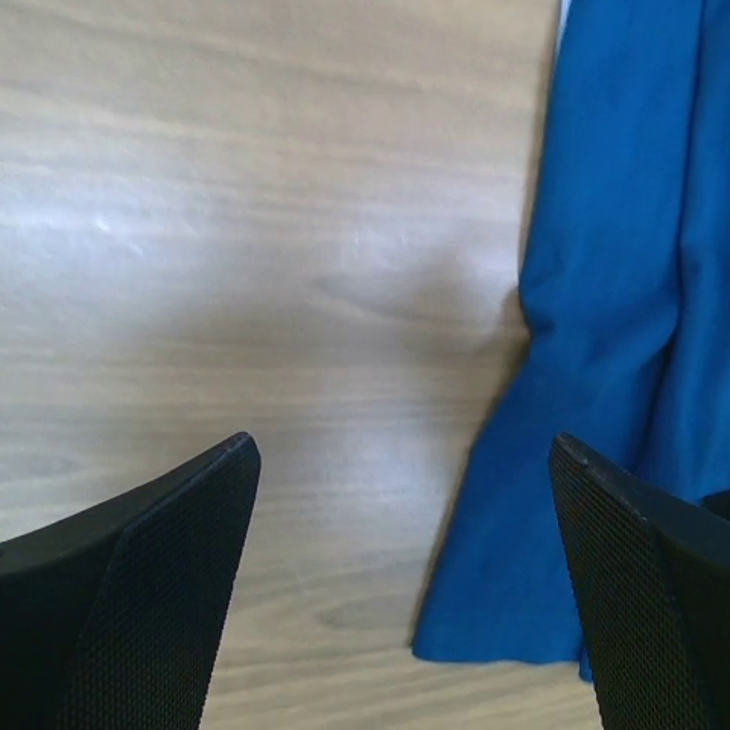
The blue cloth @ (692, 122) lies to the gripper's right.
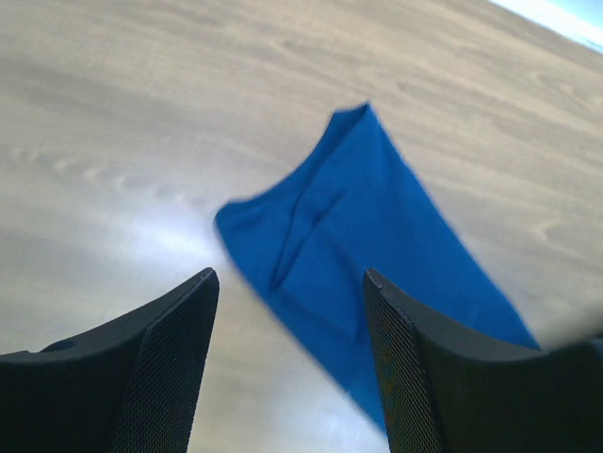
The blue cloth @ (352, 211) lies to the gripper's right.
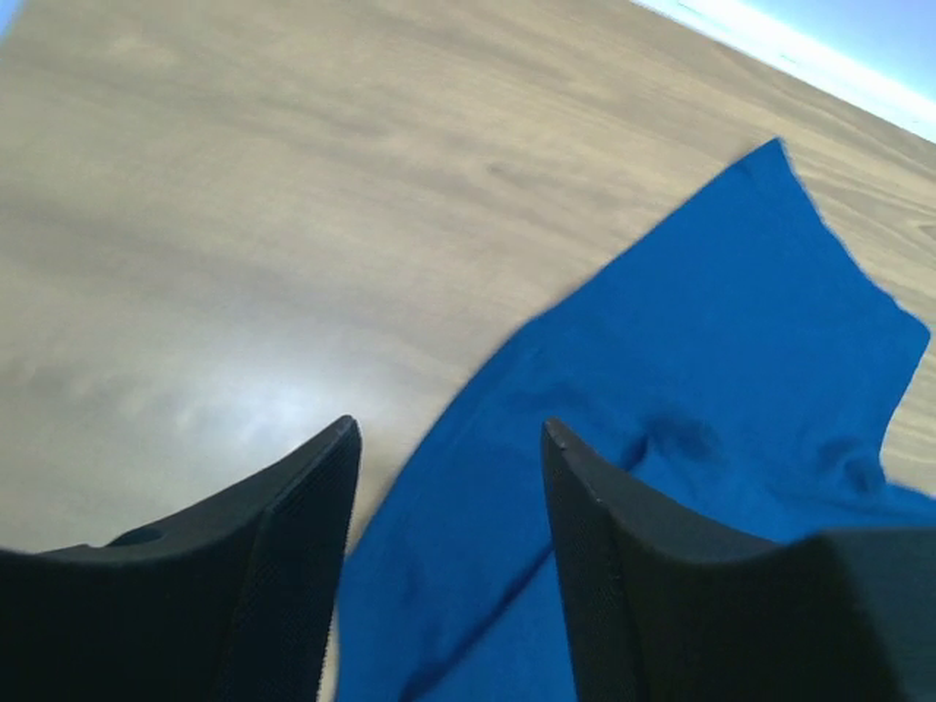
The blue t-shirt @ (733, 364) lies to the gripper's right.
